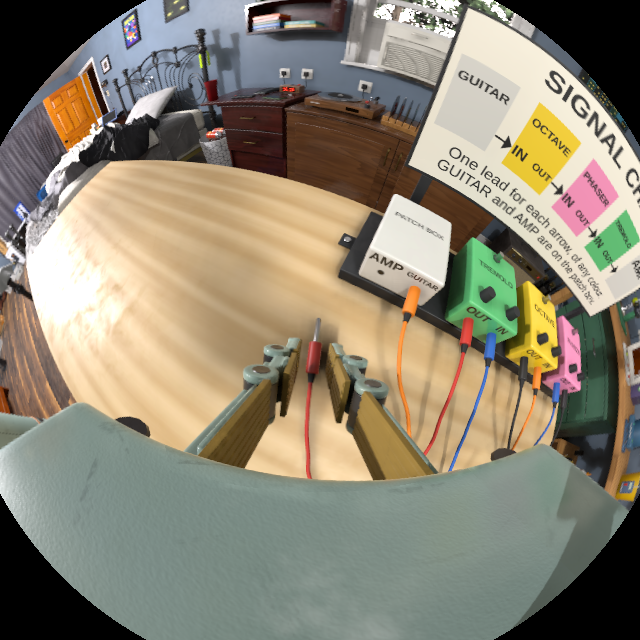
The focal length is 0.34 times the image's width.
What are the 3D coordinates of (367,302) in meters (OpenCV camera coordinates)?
(0.060, -0.022, 0.273)

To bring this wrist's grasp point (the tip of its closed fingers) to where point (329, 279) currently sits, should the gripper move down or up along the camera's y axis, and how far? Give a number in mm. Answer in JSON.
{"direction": "up", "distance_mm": 92}

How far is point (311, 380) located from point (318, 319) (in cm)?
6.9

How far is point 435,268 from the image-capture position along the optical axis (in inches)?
8.17

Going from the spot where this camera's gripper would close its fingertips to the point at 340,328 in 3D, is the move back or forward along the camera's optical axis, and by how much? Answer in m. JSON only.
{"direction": "forward", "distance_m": 0.062}

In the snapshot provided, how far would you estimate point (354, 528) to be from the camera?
1.8 cm

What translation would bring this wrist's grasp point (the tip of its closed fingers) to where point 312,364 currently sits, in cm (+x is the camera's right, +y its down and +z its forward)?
(-0.2, 0.7, 3.1)

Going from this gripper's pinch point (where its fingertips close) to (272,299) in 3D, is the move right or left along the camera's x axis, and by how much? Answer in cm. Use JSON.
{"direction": "left", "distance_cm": 5.3}

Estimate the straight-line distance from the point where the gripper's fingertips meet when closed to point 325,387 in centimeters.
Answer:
5.1

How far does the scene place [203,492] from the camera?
1.9cm

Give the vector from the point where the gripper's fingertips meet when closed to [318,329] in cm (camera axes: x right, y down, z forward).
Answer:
(0.4, -2.9, 4.9)

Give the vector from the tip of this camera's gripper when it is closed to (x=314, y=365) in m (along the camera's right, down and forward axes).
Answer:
(0.000, 0.008, 0.031)

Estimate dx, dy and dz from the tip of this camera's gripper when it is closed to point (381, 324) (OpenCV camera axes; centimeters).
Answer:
(8.2, -3.4, 6.8)

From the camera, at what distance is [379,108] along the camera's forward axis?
0.746 m

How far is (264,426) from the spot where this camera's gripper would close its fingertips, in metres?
0.092

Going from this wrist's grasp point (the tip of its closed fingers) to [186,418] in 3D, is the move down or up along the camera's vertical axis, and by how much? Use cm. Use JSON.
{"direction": "down", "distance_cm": 7.4}

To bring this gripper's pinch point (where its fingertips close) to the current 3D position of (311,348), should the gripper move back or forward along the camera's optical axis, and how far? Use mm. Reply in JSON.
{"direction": "forward", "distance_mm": 38}

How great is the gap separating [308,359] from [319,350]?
0.050ft

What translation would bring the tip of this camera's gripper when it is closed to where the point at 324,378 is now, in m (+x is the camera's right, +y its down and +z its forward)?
(0.010, 0.025, 0.040)
